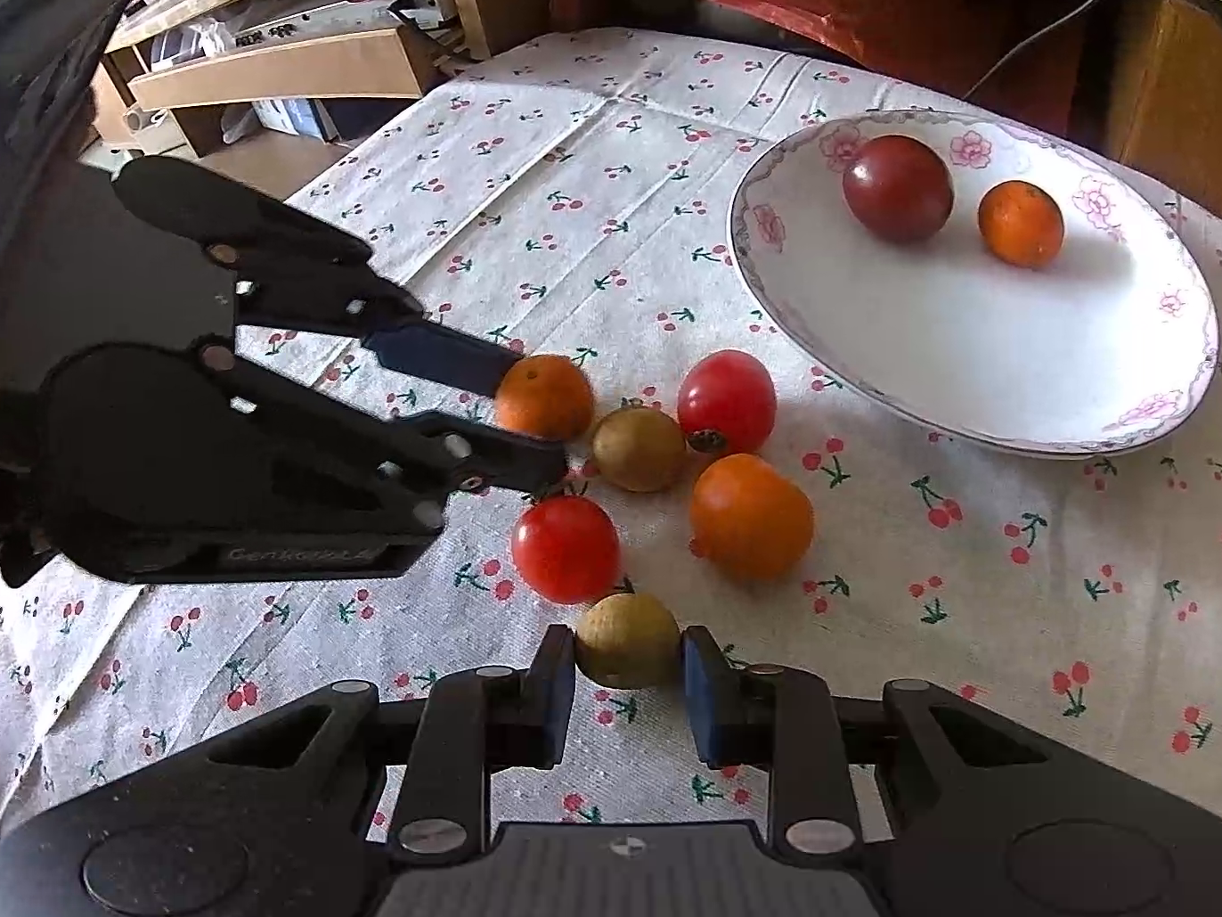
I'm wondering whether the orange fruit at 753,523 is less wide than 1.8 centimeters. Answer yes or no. No
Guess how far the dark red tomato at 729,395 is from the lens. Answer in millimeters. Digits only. 185
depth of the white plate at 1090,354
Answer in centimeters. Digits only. 18.8
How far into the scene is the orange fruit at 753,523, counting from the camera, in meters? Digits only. 0.161
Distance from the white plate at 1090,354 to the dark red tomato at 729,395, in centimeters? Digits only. 13.5
